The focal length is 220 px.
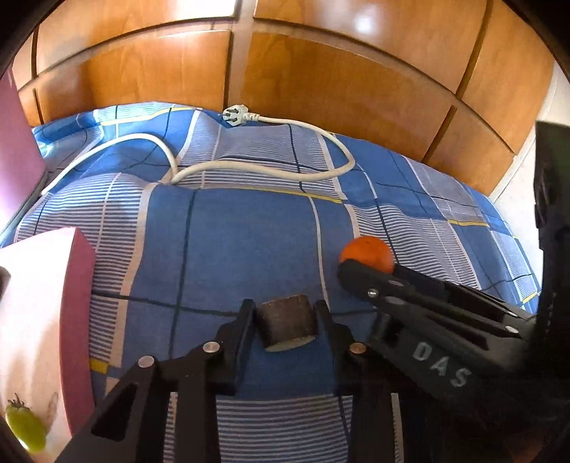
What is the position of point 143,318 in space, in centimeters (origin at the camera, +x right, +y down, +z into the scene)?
(-8.3, 4.2, 10.7)

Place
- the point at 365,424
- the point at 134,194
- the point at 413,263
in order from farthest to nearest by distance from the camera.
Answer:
the point at 413,263 > the point at 134,194 > the point at 365,424

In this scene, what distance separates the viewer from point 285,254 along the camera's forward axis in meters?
0.153

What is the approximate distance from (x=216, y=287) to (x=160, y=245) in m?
0.051

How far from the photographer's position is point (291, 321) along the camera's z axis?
0.101 meters

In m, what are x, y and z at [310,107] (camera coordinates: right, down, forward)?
(0.042, -0.211, 0.277)

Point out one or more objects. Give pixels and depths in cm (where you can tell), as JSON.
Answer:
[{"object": "pink box", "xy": [77, 285]}, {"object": "brown-skinned cut chunk", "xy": [287, 321], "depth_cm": 10.1}, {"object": "green tomato", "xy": [25, 426]}]

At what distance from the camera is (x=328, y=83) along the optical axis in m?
0.247

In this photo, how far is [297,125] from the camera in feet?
0.829

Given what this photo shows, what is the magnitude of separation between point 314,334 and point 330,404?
1.92 inches

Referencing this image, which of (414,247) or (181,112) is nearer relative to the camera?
(414,247)

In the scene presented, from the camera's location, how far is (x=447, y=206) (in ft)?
0.872

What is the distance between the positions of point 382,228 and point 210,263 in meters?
0.159

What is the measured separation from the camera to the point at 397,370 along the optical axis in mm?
63

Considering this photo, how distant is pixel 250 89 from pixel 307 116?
9.5cm

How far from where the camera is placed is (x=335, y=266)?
6.27 inches

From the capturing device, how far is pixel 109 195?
131mm

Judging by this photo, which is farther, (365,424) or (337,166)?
(337,166)
